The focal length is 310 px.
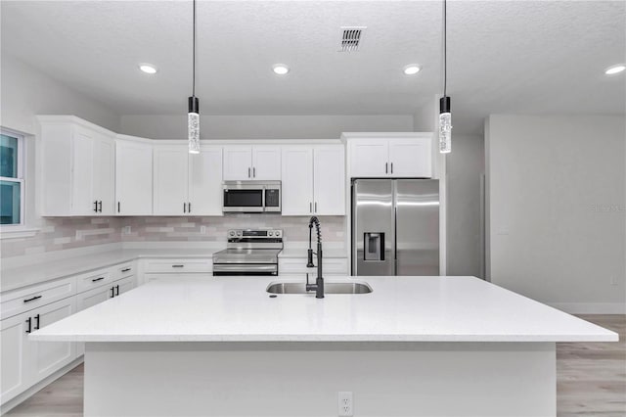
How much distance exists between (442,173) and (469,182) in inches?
93.8

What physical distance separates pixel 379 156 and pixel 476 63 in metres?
1.33

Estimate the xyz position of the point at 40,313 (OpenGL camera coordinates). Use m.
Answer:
(-2.03, -0.78, -2.29)

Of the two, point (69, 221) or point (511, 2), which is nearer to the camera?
point (511, 2)

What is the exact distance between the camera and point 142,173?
382cm

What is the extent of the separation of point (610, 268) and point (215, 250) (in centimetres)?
550

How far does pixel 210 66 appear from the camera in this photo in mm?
2848

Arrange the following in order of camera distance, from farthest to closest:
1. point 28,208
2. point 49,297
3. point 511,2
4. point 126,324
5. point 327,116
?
point 327,116 > point 28,208 > point 49,297 > point 511,2 > point 126,324

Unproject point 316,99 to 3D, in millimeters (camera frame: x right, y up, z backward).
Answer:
(41, 1306, -3688)

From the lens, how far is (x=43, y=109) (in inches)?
119

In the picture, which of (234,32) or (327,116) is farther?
(327,116)

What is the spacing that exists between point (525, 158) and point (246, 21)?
4140 mm

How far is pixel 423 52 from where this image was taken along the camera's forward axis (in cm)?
261

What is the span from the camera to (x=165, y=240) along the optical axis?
4230 millimetres

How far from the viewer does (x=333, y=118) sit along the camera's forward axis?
433 cm

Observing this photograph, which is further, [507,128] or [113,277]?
[507,128]

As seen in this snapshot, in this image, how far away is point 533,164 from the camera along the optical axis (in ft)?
14.3

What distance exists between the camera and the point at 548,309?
1.58m

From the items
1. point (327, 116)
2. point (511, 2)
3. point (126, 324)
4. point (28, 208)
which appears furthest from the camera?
point (327, 116)

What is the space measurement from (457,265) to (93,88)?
5927 mm

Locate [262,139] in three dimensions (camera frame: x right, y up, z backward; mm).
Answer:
(-697, 953, -4258)

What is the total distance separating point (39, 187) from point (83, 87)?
47.3 inches

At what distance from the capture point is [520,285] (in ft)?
14.2
